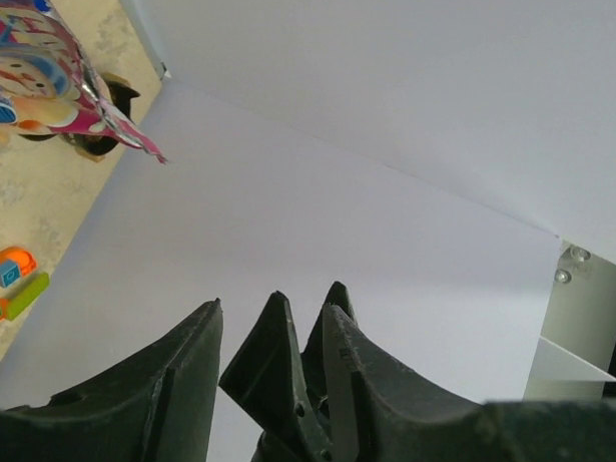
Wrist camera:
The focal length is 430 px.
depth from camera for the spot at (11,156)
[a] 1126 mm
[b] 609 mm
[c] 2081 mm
b
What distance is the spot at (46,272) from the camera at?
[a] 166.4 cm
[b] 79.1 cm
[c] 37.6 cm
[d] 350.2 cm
b
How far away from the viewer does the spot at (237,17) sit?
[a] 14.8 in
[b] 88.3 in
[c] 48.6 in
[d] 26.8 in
d
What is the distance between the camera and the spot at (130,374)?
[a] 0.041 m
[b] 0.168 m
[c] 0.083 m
c
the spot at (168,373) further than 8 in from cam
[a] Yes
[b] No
b
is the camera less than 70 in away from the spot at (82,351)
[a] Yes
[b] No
a
